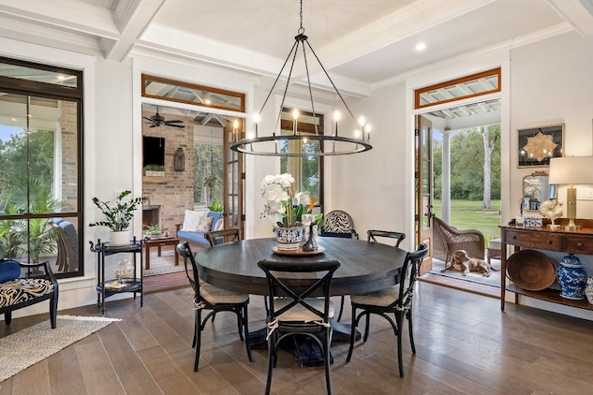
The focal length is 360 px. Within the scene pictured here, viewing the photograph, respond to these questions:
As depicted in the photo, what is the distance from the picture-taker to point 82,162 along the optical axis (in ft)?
12.4

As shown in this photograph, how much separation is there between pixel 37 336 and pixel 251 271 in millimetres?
2127

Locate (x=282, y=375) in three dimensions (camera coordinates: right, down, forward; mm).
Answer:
(-93, 1184, 2371)

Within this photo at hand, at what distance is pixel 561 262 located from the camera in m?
3.31

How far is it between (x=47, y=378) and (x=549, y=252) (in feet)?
14.5

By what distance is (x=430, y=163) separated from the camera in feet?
17.6

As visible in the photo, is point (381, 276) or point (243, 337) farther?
point (243, 337)

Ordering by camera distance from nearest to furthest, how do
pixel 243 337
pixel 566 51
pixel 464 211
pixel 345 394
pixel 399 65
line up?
pixel 345 394 → pixel 243 337 → pixel 566 51 → pixel 399 65 → pixel 464 211

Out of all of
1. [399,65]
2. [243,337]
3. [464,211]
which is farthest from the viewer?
[464,211]

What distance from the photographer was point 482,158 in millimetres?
9223

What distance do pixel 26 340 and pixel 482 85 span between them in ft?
16.9

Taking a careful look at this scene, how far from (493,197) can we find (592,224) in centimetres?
625

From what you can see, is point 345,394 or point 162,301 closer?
point 345,394

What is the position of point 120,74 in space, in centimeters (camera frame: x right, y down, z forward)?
(-196, -137, 396)

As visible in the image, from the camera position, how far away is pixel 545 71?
11.7 feet

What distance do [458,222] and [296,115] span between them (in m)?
8.05

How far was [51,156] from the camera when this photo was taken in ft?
12.2

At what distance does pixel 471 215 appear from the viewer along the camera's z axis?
9.15 meters

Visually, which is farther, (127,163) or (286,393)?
(127,163)

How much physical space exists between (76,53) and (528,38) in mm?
4657

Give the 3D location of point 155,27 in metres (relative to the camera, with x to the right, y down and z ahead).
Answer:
(-1.44, -1.73, 3.62)

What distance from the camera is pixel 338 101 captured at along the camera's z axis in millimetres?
5924

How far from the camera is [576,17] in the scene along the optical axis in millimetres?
2958
